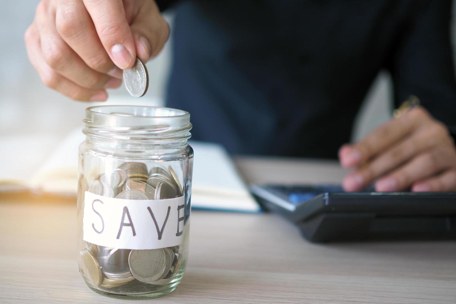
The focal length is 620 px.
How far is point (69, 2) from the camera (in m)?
0.400
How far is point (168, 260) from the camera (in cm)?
36.2
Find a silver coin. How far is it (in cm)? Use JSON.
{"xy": [136, 78], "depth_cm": 41.0}
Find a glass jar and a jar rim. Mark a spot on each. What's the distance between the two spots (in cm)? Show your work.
Glass jar: pixel (134, 200), depth ≈ 35.1 cm
Jar rim: pixel (137, 123), depth ≈ 35.4 cm
Offset in the image plane ≈ 4.4 cm
Depth offset = 35.4 − 35.1 = 0.3 cm
Straight-line distance = √(offset in the image plane² + depth offset²) = √(4.4² + 0.3²) = 4.4 cm
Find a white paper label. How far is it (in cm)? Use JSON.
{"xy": [132, 222], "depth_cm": 35.1}
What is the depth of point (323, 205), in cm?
44.0
